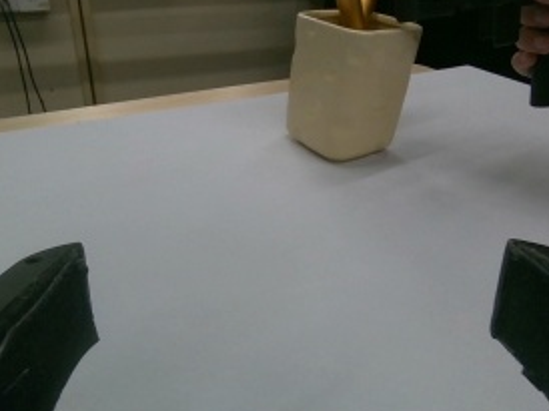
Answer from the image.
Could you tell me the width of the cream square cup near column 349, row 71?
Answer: 0.095 m
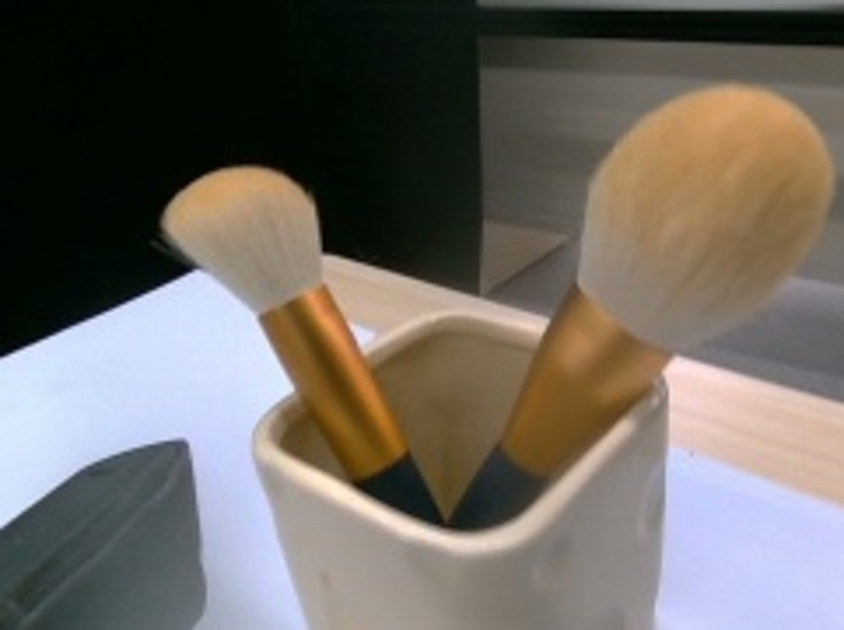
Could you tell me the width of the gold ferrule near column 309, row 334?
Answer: 0.017 m
